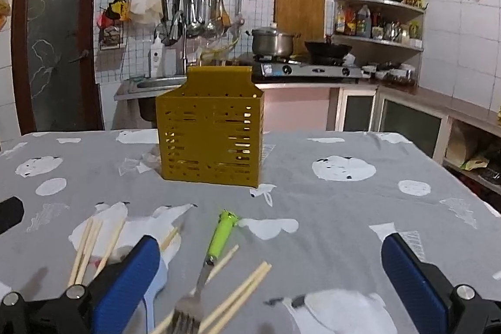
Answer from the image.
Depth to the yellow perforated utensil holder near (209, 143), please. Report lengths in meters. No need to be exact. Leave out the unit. 0.37
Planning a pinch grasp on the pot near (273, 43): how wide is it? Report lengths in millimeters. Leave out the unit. 232
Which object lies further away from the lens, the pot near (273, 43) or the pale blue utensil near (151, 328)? pot
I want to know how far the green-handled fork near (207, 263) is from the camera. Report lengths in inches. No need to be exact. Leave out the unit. 10
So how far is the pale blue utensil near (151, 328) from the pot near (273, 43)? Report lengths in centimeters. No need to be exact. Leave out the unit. 147
